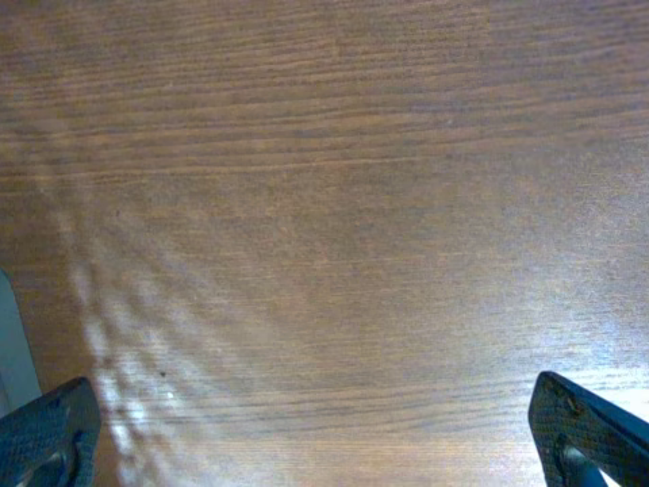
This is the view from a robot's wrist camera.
### What distance is the spot at pixel 475,72 from the camera at? Round it. Tell me briefly.
21 cm, roughly.

### What distance is the spot at pixel 511,199 from the camera at? Round it. Tell me briefly.
23 cm, roughly.

### What distance is the spot at pixel 472,387 from the camera at? Round it. Tell me briefly.
26 cm, roughly.

### What distance is the spot at pixel 607,96 from the camera at? Round it. Tell me briefly.
21 cm, roughly.

### What distance is the spot at pixel 526,306 from the camera at? Round it. Tell me briefly.
24 cm, roughly.

